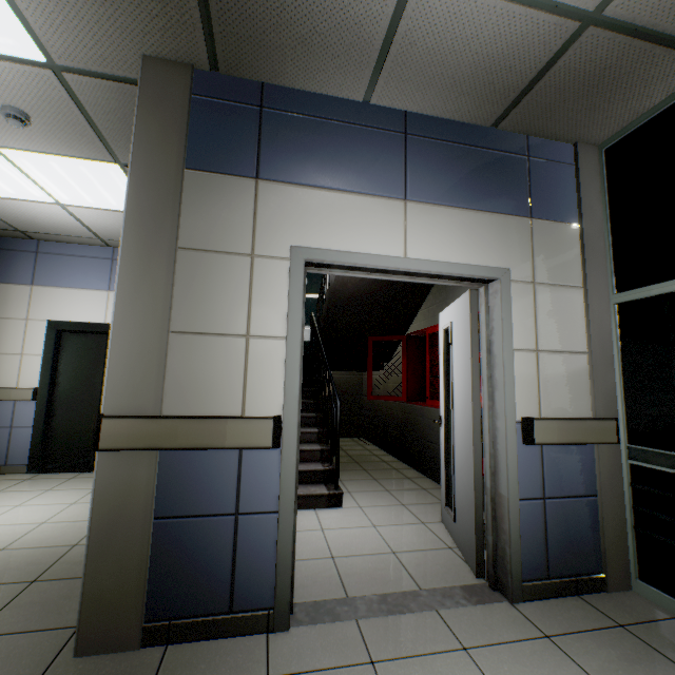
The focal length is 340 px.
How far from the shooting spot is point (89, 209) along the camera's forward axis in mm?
3988

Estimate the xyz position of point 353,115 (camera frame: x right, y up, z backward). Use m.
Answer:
(0.11, 1.53, -2.33)

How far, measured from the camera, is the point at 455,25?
184 centimetres

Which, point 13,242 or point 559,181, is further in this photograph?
point 13,242

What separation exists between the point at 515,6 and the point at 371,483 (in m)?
4.64

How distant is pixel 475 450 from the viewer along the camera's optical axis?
247 centimetres

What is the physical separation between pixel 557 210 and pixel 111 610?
12.4 feet

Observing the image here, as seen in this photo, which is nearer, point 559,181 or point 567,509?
point 567,509

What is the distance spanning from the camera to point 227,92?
2.16 m

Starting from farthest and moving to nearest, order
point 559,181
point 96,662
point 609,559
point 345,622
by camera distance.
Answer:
point 559,181 → point 609,559 → point 345,622 → point 96,662

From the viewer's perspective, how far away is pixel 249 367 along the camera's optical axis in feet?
6.52

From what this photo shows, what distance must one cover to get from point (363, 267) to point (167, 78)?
1.66 meters

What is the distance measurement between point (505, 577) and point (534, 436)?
919 millimetres

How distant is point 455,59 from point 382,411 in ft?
19.3

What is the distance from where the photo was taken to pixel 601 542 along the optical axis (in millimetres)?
2316

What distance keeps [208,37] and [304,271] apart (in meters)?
1.43

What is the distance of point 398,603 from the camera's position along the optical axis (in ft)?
6.81

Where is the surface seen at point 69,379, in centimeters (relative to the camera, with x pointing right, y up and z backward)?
(-392, -61, -493)

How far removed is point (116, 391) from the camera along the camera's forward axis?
1803 mm

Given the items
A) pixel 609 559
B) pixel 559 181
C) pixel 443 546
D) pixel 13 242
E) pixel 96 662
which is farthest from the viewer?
pixel 13 242

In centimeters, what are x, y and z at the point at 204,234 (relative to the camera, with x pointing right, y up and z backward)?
(-80, 62, -202)

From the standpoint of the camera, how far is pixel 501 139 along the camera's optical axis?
2566mm

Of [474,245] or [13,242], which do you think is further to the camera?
[13,242]
